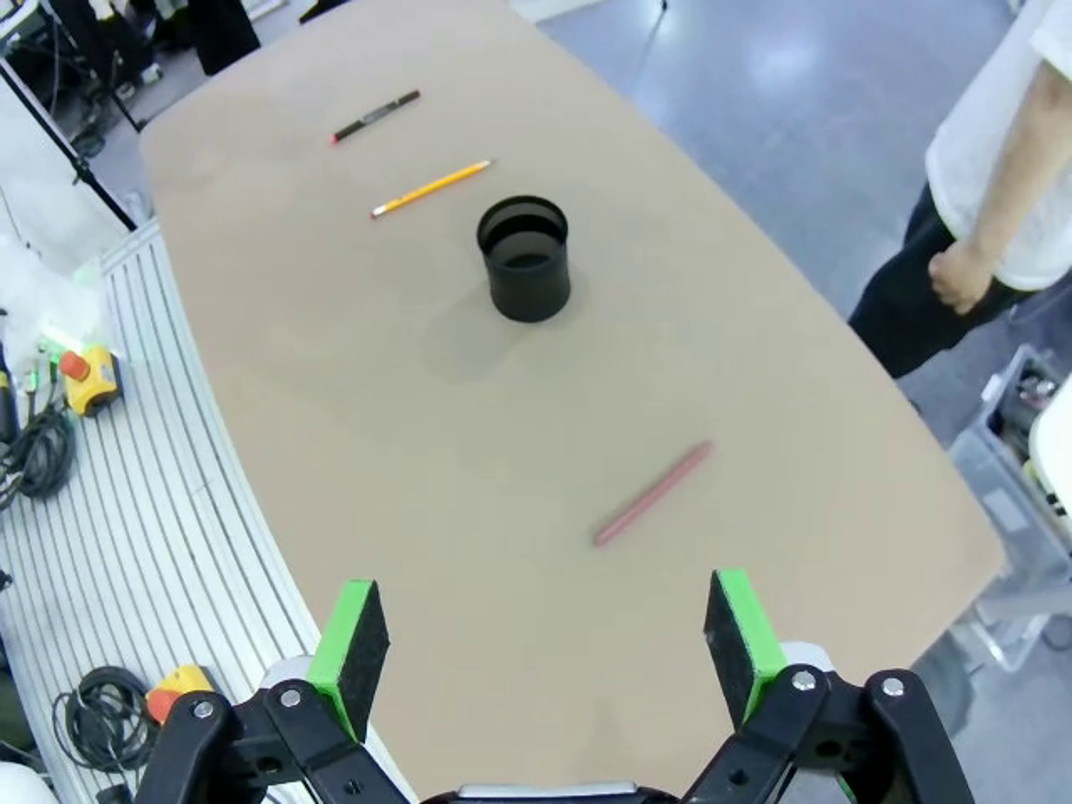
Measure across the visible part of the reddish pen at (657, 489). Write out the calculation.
True size ≈ 14.3 cm
Edges: (595, 545), (712, 442)
Size in the image = √((712 − 595)² + (545 − 442)²) = 156 px
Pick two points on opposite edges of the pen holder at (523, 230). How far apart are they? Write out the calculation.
True size ≈ 12.1 cm
Edges: (520, 196), (527, 321)
Size in the image = √((527 − 520)² + (321 − 196)²) = 125 px
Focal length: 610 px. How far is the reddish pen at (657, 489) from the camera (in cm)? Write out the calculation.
Depth = focal length × true size ÷ size in the image = 610 × 14.3 ÷ 156 = 55.9 cm
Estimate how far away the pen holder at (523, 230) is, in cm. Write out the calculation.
Depth = focal length × true size ÷ size in the image = 610 × 12.1 ÷ 125 = 59.0 cm
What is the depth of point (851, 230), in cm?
168.0
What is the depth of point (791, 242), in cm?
168.0
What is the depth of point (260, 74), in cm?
78.1
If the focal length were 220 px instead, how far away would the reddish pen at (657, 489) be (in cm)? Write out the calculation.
Depth = focal length × true size ÷ size in the image = 220 × 14.3 ÷ 156 = 20.2 cm
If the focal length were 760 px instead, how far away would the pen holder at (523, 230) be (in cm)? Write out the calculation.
Depth = focal length × true size ÷ size in the image = 760 × 12.1 ÷ 125 = 73.6 cm
